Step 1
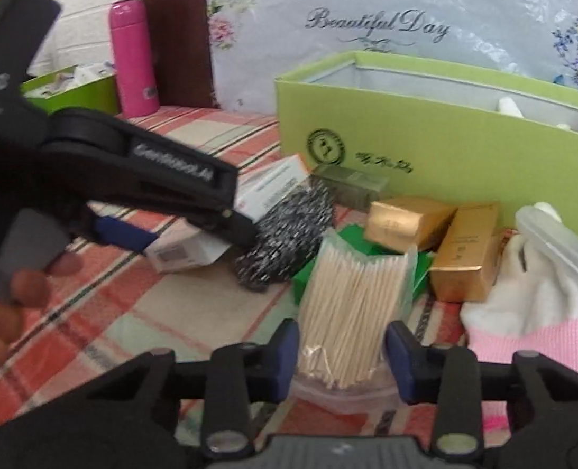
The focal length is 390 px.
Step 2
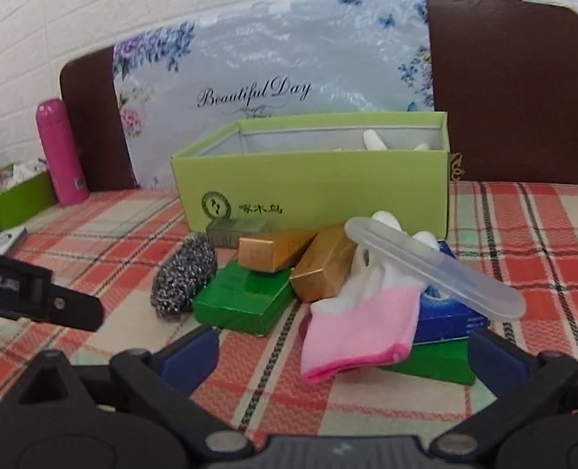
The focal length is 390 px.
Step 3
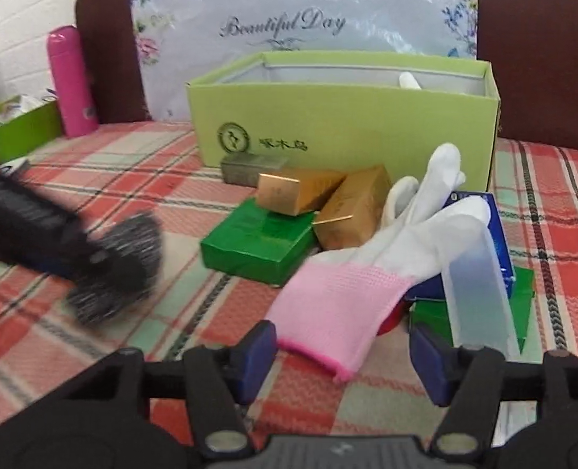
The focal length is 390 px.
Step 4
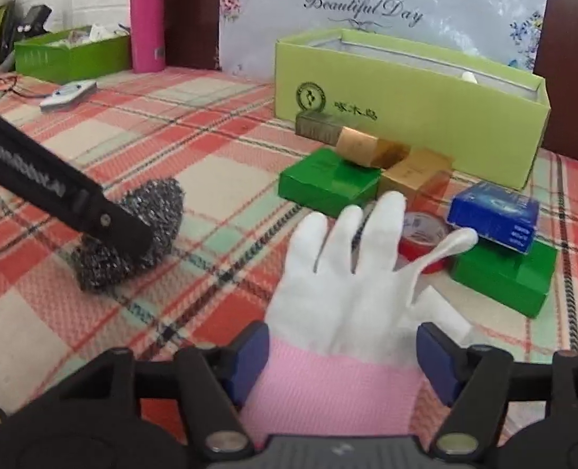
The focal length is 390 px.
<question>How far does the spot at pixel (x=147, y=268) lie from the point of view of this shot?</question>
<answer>221 millimeters</answer>
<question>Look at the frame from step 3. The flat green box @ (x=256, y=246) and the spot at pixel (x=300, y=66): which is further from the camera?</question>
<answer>The spot at pixel (x=300, y=66)</answer>
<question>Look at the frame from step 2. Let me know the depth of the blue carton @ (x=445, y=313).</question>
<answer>200 millimeters</answer>
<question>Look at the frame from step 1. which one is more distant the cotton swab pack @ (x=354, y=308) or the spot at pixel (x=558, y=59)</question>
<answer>The spot at pixel (x=558, y=59)</answer>
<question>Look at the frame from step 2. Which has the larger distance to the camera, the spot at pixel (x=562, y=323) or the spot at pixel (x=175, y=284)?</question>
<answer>The spot at pixel (x=175, y=284)</answer>
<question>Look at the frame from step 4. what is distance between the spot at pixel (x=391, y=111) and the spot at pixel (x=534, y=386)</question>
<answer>316 millimeters</answer>
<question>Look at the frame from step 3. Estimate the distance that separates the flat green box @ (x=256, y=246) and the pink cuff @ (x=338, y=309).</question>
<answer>83 millimeters</answer>
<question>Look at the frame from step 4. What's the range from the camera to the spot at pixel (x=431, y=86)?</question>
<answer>313 millimeters</answer>
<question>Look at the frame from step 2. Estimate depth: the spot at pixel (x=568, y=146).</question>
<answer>401 millimeters</answer>
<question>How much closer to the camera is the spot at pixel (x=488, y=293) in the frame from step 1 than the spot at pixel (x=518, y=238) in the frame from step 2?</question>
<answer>123 millimeters</answer>
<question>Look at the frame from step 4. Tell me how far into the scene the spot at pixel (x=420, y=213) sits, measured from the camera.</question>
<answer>253 millimeters</answer>
